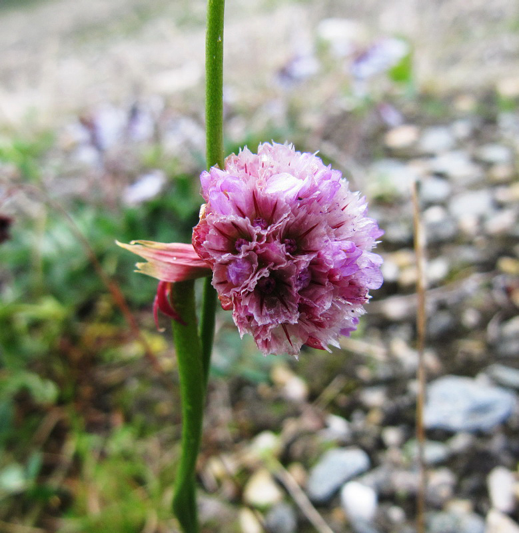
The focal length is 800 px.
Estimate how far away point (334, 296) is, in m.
0.148
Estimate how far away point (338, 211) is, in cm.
14.7
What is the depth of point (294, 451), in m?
0.256
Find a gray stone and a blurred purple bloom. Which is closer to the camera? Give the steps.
Gray stone: at (335, 472), depth ≈ 24.4 cm
Blurred purple bloom: at (378, 58), depth ≈ 37.4 cm
Depths: 24.4 < 37.4
Closer: gray stone
